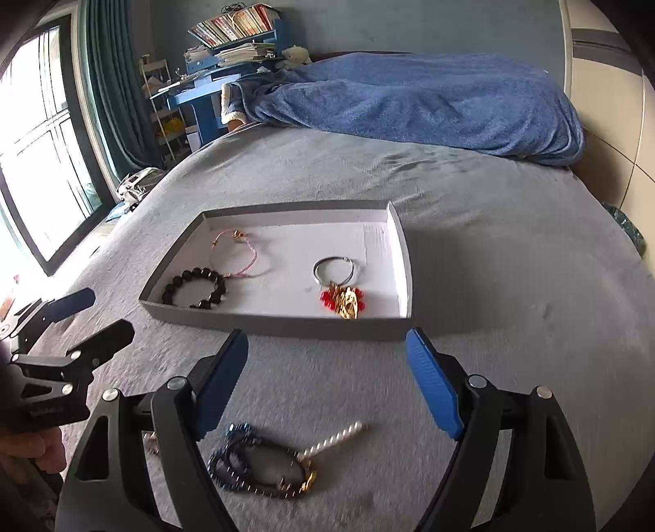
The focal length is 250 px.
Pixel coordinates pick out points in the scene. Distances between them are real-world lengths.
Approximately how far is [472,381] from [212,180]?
0.62 metres

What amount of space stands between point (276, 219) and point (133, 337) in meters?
0.27

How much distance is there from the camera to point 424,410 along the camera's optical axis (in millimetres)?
167

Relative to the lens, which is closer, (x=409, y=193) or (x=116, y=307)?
(x=116, y=307)

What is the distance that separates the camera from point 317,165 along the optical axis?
0.53 m

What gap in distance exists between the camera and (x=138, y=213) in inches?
18.06

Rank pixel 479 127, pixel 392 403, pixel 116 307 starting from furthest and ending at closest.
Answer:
pixel 479 127
pixel 116 307
pixel 392 403

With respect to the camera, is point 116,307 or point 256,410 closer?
point 256,410

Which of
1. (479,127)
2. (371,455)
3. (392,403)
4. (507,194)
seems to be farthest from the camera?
(479,127)

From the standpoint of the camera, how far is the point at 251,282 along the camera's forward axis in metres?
0.29

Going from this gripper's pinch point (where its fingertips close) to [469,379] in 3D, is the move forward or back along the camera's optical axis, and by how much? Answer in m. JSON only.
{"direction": "back", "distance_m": 0.059}

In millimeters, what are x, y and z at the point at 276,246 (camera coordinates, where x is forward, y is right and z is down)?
(330, -64, -29)

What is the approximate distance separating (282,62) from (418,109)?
1.06 meters

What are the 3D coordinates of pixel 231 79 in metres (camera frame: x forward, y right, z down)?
(1.019, -0.505, -1.030)

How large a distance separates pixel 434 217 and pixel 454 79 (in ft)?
2.37

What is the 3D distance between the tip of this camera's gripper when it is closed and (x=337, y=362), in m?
0.09

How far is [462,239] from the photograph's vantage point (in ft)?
1.03

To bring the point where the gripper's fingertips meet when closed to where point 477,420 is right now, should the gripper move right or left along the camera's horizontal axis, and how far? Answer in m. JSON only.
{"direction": "right", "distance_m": 0.043}

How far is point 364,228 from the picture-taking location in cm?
33.6

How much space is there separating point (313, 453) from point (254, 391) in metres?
0.07

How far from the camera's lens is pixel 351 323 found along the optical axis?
0.656 feet

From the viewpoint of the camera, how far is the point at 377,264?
28.7cm

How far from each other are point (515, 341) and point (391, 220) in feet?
0.69

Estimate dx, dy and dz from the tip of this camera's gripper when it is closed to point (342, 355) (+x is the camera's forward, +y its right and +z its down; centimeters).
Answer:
(8.3, 1.4, 4.0)

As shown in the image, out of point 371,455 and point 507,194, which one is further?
point 507,194

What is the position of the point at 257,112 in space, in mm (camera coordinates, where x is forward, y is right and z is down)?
(806, -257, -595)

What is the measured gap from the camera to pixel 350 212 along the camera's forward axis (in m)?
0.34
